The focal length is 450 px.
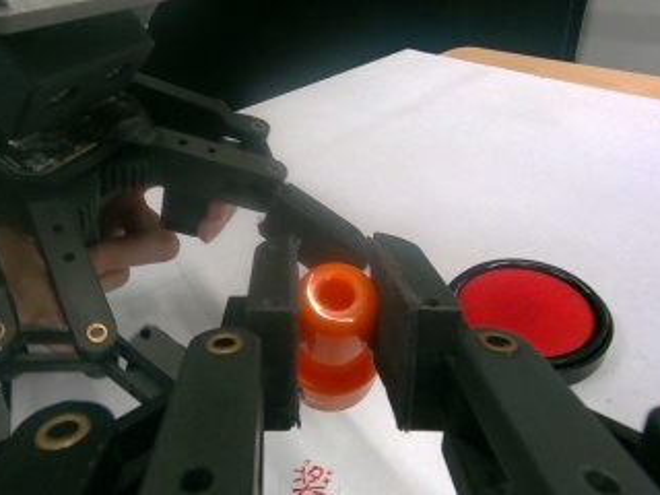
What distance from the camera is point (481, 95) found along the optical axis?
43.4 centimetres

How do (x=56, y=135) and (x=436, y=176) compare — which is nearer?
(x=56, y=135)

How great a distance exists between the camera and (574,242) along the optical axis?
256 millimetres

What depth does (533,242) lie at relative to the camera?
26.1 cm

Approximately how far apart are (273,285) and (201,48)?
23.91 inches

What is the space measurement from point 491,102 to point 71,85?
1.277ft

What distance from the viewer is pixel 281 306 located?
0.075 meters

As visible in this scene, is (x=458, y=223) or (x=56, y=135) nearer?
(x=56, y=135)

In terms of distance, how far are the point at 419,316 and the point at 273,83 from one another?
2.254 ft

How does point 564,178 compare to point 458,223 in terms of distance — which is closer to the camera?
point 458,223

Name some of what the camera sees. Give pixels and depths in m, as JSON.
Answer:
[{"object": "stamp", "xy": [335, 331], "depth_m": 0.091}]

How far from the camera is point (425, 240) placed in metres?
0.277

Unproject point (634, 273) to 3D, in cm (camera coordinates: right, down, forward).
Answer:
(15.0, 1.3, 23.3)

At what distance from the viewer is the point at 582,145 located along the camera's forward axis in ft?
1.111

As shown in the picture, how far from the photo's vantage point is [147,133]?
13.9 centimetres

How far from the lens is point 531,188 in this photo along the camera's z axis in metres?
0.304

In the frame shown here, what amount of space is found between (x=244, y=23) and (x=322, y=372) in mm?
644

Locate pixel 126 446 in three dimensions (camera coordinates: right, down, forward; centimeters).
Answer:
(-2.8, 2.8, 6.0)
